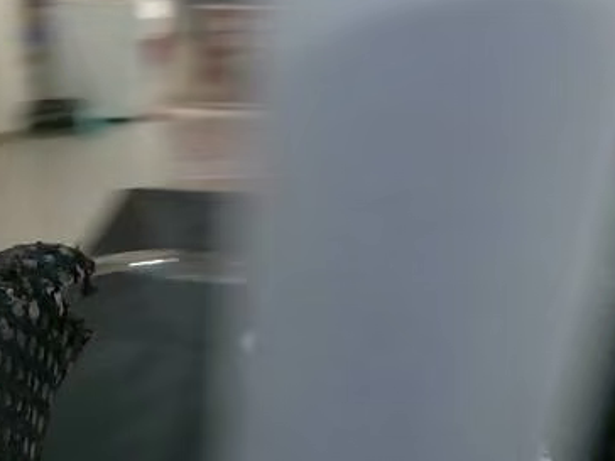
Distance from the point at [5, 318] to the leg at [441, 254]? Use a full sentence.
The estimated distance from the point at [5, 318] to the leg at [441, 254] is 4.9 cm.
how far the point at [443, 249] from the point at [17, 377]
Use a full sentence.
Between the point at [443, 249] and the point at [17, 377], the distance is 4.7 cm.
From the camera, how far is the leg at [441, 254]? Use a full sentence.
The camera sees the leg at [441, 254] at a depth of 4.8 cm.
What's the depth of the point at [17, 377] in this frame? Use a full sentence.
Looking through the camera, the point at [17, 377] is about 6.9 cm away.
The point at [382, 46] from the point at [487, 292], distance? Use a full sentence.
The 3D distance between the point at [382, 46] and the point at [487, 292] comes to 1.8 cm.
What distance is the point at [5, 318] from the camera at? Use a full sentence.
The range from the camera to the point at [5, 318] is 7.2 cm.
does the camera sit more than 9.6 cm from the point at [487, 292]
no
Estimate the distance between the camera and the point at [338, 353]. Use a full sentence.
Along the camera's viewing axis, the point at [338, 353] is 5.4 cm out.
